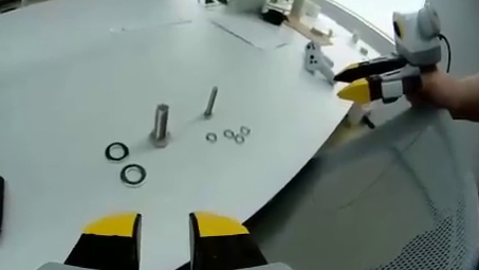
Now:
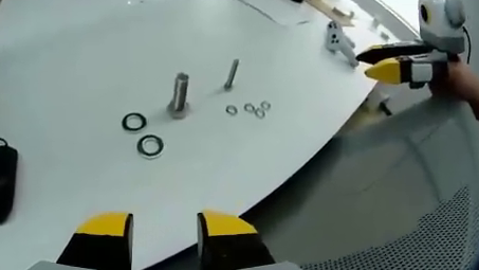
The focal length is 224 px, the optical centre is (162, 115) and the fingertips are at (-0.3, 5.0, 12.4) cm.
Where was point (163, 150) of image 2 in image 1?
[146, 178]
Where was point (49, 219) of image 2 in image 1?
[37, 245]
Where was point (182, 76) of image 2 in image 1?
[162, 107]
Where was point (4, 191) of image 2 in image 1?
out of view
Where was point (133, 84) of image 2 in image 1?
[115, 113]
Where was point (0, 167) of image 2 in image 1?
out of view
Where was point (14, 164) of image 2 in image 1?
[1, 191]
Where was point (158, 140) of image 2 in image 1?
[140, 169]
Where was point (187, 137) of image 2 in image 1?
[169, 165]
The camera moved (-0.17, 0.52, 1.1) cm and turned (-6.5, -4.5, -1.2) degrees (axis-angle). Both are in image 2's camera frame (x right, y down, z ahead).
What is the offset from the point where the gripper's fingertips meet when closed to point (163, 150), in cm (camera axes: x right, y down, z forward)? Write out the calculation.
Match in image 1: (146, 178)
Lens distortion: small
With the camera's turn undone = (146, 178) rotated by (6.5, 4.5, 1.2) degrees = (163, 151)
Disparity in y = 151 - 150 = 1 px, too small to triangulate
Depth ≈ 29.4 cm
Right of the camera = (x - centre x) × depth / focal length = (163 - 162) × 29.4 / 224 = 0.1 cm
Down from the camera = (y - centre y) × depth / focal length = (150 - 115) × 29.4 / 224 = 4.6 cm
From the fingertips = (right, down, depth) - fingertips = (0.1, 4.6, 29.4) - (-0.3, 5.0, 12.4) = (0.4, -0.4, 17.0) cm
Between the fingers? no
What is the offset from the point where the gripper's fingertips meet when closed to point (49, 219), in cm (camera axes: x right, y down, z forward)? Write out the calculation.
Match in image 1: (37, 245)
Lens distortion: too large to triangulate
Depth ≈ 22.4 cm
Right of the camera ≈ -13.6 cm
Down from the camera ≈ 12.5 cm
From the fingertips = (right, down, depth) - fingertips = (-13.6, 12.5, 22.4) - (-0.3, 5.0, 12.4) = (-13.3, 7.5, 10.0) cm
Between the fingers? no
